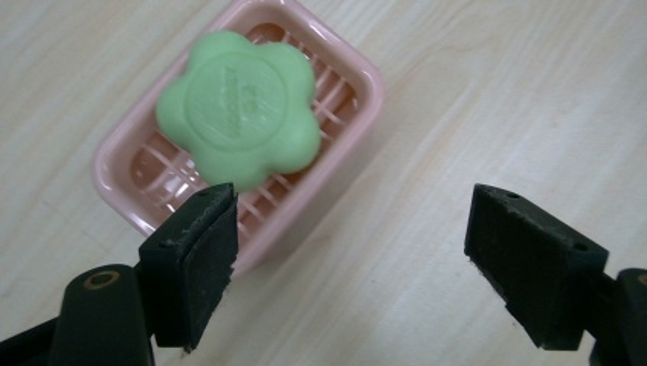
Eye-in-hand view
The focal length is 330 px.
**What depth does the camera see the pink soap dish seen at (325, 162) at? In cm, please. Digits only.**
14.3

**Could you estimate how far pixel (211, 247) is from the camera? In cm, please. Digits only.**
7.7

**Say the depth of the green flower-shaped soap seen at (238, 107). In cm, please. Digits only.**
12.3

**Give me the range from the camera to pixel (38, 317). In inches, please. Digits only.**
6.5

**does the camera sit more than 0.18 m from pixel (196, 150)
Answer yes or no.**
No

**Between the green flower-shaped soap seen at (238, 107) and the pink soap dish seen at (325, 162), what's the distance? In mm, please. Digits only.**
43

